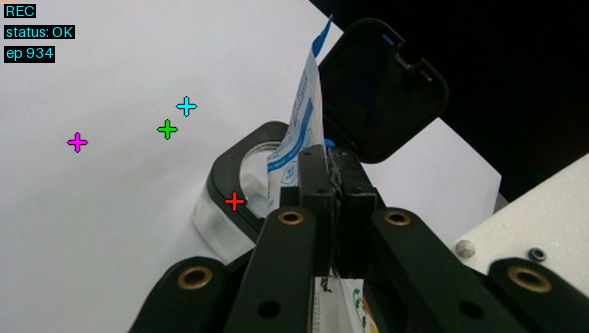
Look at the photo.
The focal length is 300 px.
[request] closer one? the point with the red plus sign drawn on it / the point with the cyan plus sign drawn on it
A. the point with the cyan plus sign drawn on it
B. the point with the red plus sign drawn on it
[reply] B
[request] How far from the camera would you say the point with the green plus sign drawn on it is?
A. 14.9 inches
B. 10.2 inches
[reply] B
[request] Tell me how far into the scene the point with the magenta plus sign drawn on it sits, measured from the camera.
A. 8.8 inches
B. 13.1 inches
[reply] A
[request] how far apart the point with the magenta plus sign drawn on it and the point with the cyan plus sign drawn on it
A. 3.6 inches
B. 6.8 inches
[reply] A
